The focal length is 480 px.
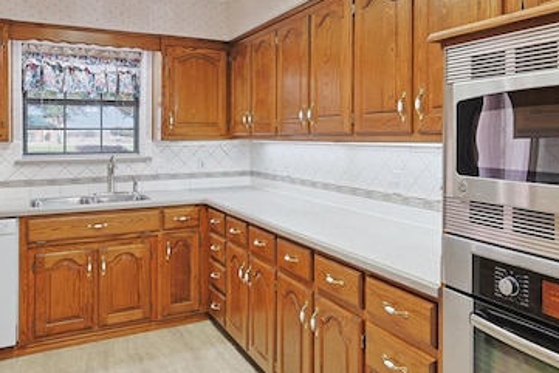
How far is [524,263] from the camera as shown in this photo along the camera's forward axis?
126 cm

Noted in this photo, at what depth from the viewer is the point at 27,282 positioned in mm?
3310

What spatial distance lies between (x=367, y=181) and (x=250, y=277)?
36.5 inches

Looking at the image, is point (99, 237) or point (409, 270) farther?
point (99, 237)

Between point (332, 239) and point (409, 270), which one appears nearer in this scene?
point (409, 270)

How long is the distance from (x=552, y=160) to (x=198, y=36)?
11.2 ft

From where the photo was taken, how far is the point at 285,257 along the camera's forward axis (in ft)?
8.36

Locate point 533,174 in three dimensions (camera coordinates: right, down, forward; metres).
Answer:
(0.64, -0.03, 1.21)

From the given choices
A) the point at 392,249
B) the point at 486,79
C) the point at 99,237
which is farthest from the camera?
the point at 99,237

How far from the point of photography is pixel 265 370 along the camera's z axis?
9.46 ft

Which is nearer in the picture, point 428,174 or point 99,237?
point 428,174

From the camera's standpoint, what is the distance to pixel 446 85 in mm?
1469

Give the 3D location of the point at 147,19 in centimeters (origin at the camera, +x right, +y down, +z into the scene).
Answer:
(-108, -138, 387)

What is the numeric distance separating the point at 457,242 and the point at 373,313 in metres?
0.57

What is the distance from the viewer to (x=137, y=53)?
13.2ft

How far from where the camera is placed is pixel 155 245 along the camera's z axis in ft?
12.0

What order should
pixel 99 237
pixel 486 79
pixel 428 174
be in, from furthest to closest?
pixel 99 237, pixel 428 174, pixel 486 79

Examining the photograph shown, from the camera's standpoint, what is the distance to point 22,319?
3.32 m

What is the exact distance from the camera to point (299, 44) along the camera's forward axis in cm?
305

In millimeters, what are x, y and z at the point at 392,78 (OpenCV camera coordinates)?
(529, -510, 2215)

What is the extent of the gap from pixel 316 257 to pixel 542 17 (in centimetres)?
142

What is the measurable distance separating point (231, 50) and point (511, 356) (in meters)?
3.42

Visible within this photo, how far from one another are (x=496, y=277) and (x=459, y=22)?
102 cm
